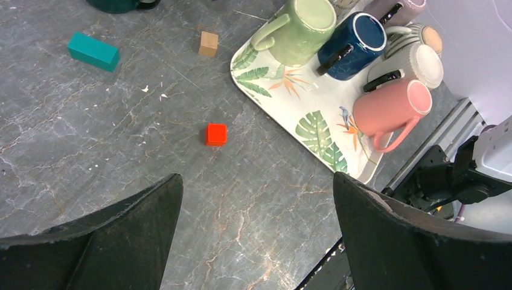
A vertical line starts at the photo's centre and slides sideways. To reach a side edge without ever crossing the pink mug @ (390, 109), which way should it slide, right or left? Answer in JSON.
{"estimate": "left"}

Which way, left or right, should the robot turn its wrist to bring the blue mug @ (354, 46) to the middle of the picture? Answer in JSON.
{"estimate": "right"}

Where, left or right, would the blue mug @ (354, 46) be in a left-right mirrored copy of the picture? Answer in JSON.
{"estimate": "left"}

